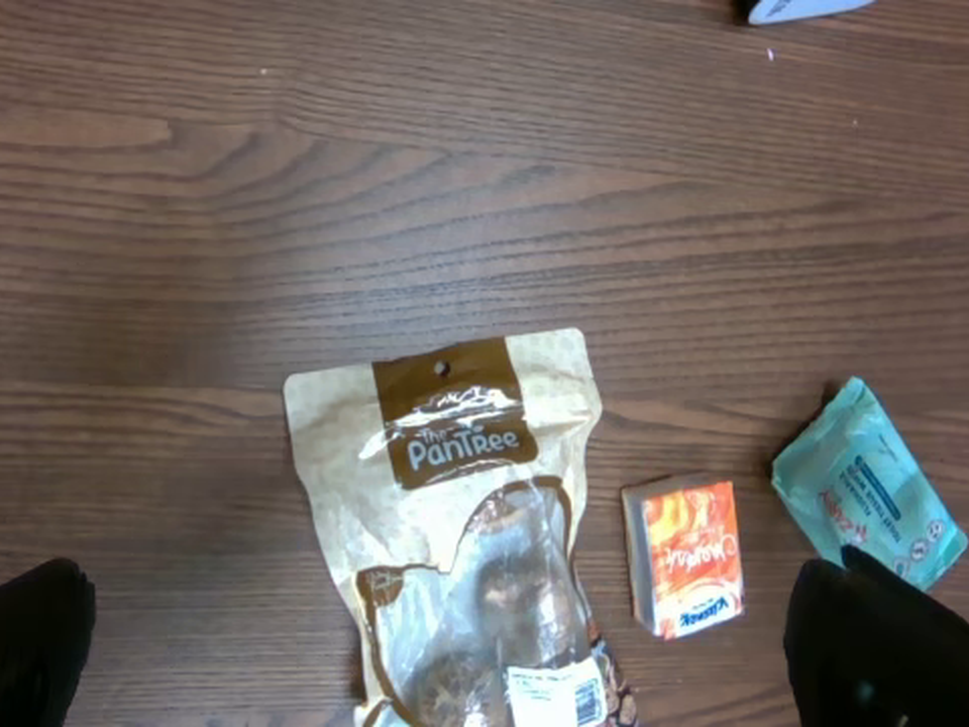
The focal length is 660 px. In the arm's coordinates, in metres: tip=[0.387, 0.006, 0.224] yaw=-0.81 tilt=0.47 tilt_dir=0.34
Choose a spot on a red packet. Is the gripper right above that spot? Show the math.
Red packet: pixel (679, 507)
Where the gripper would land: (331, 421)
Offset right in the picture ≈ 0.174 m
Offset up in the picture ≈ -0.045 m
Picture right, in the arm's axes = (cos(yaw), sin(yaw)) = (cos(-0.81), sin(-0.81)) = (0.689, -0.724)
Picture up, in the arm's axes = (-sin(yaw), cos(yaw)) = (0.724, 0.689)
Move = offset right × picture right + offset up × picture up = 0.174 × (0.689, -0.724) + (-0.045) × (0.724, 0.689) = (0.087, -0.157) m
New position = tip + move = (0.387, 0.006) + (0.087, -0.157) = (0.474, -0.151) m
Length of the move = √(0.087² + (-0.157)²) = 0.179 m
Lined up (within 0.02 m)? 0.179 ≥ 0.02, so no
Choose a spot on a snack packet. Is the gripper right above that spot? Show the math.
Snack packet: pixel (854, 487)
Where the gripper would land: (331, 421)
Offset right in the picture ≈ 0.280 m
Offset up in the picture ≈ -0.039 m
Picture right, in the arm's axes = (cos(yaw), sin(yaw)) = (cos(-0.81), sin(-0.81)) = (0.689, -0.724)
Picture up, in the arm's axes = (-sin(yaw), cos(yaw)) = (0.724, 0.689)
Move = offset right × picture right + offset up × picture up = 0.280 × (0.689, -0.724) + (-0.039) × (0.724, 0.689) = (0.165, -0.230) m
New position = tip + move = (0.387, 0.006) + (0.165, -0.230) = (0.552, -0.224) m
Length of the move = √(0.165² + (-0.230)²) = 0.283 m
Lined up (within 0.02 m)? 0.283 ≥ 0.02, so no
